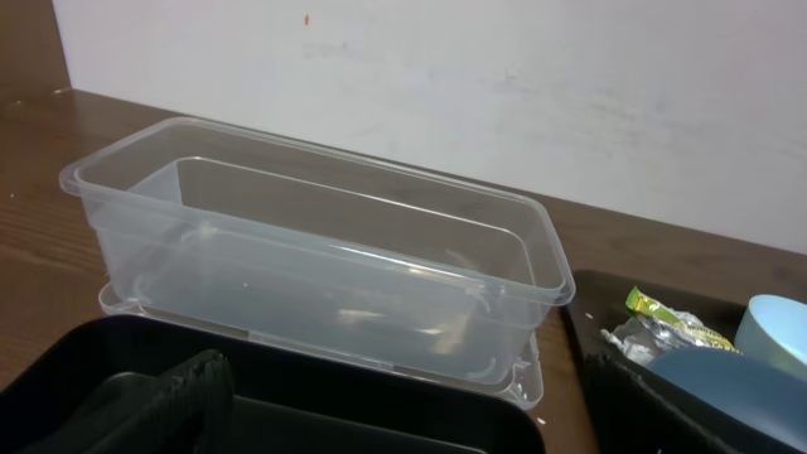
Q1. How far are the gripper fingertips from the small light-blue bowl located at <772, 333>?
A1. 39.4 cm

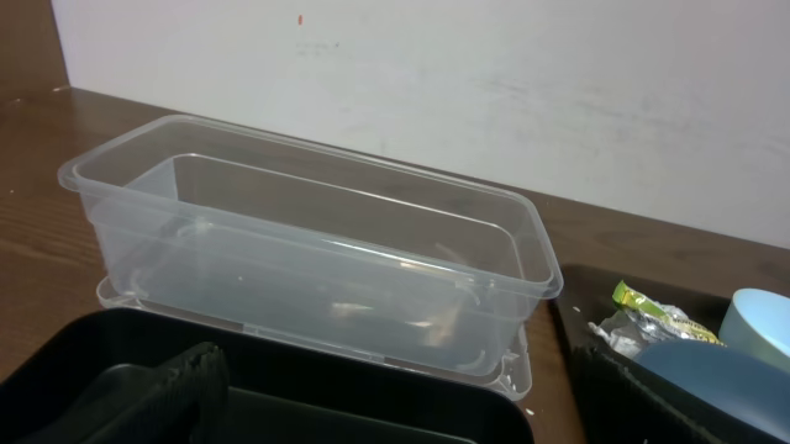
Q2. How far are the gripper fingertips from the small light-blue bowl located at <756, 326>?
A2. 38.9 cm

